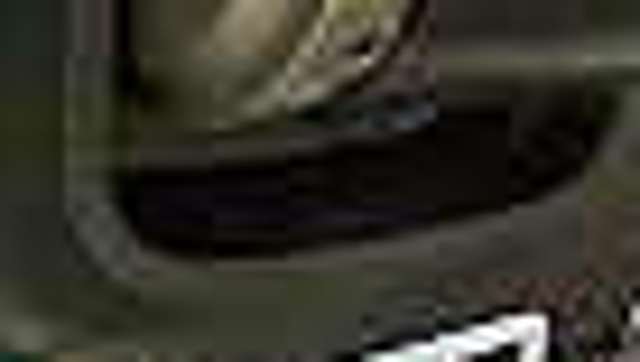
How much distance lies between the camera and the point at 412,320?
11.90 inches

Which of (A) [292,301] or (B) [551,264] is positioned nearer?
(A) [292,301]

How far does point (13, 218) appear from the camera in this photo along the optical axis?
0.192 meters

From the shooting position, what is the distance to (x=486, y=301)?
1.075ft

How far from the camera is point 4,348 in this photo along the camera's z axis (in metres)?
0.201

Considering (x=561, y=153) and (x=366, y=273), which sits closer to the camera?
(x=366, y=273)

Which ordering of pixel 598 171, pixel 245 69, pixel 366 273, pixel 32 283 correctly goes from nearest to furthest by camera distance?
pixel 245 69, pixel 32 283, pixel 366 273, pixel 598 171

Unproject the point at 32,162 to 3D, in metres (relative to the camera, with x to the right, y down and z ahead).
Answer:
(-0.067, -0.005, 0.188)

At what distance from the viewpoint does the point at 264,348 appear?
0.851 ft

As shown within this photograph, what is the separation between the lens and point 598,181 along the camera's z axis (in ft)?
1.011

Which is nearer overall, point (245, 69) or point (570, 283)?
point (245, 69)

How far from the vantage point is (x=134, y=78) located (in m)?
0.181

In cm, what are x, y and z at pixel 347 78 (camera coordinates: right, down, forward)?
(0.5, -2.0, 16.5)

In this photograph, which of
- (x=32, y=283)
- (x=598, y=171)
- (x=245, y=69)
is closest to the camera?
(x=245, y=69)

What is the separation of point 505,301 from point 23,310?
197mm

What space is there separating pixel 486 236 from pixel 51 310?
0.142 meters

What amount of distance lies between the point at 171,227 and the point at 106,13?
0.230 feet

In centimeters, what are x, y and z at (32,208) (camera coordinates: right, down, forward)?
(-6.9, 0.7, 19.3)

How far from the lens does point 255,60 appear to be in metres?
0.157

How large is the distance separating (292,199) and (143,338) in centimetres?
6.8

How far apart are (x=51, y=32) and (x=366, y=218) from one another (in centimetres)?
12.1

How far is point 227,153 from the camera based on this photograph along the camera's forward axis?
28.1cm

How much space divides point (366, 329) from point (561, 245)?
0.333 ft
